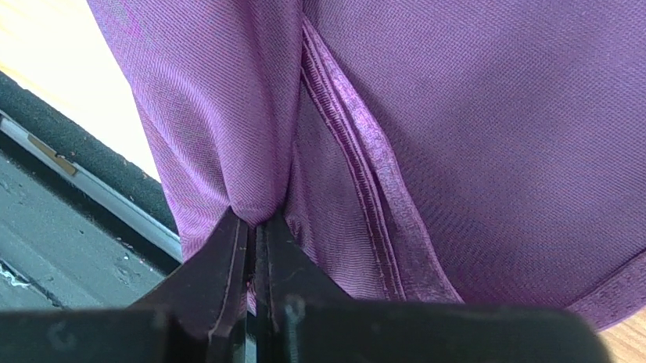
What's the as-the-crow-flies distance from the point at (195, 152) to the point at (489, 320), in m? About 0.119m
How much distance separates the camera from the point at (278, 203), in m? About 0.134m
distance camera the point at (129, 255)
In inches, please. About 7.7in
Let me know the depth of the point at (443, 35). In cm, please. About 11.6cm
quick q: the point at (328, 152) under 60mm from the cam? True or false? False
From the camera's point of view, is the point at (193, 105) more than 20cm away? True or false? False
